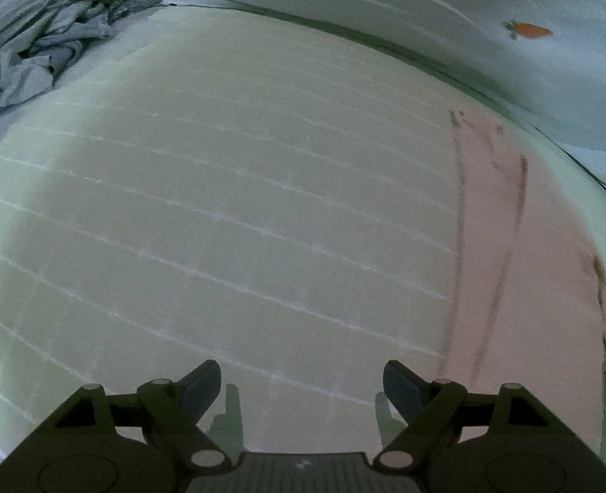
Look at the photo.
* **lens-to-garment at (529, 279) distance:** 24.3 cm
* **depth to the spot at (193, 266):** 19.5 cm
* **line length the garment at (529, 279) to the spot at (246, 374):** 26.2 cm
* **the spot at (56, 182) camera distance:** 20.8 cm
